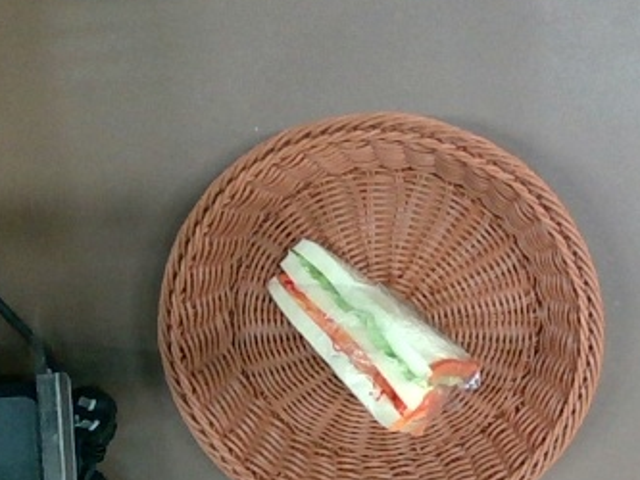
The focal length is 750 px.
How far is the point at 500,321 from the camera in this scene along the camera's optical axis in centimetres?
51.4

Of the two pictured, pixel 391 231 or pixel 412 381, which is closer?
pixel 412 381

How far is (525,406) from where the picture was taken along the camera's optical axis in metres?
0.514

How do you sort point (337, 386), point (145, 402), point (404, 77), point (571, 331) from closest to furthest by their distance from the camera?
point (571, 331) → point (404, 77) → point (337, 386) → point (145, 402)

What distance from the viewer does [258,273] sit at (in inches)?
21.02

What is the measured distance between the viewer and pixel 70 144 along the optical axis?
55.4 centimetres

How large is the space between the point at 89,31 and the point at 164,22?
0.168 ft

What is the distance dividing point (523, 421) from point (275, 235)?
218 mm

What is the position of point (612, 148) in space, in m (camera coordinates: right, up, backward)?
(0.200, 0.063, -0.493)

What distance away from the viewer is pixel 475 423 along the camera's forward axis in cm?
53.2

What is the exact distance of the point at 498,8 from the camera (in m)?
0.489

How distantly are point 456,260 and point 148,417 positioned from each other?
0.265 meters

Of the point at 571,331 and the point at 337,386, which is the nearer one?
the point at 571,331

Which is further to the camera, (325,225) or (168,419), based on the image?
(168,419)

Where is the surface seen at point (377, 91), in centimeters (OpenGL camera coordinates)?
(4.0, 10.0, -51.2)

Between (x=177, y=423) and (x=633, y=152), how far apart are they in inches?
15.37

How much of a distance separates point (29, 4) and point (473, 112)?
0.303 metres

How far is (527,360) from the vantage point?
0.517 metres

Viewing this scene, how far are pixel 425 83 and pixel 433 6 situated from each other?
49mm

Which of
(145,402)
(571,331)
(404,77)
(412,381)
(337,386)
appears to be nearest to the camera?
(412,381)

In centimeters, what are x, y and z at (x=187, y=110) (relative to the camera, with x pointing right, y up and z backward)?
(-8.8, 8.8, -53.6)

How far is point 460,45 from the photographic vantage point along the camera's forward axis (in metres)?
0.498

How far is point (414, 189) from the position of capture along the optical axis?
19.87 inches
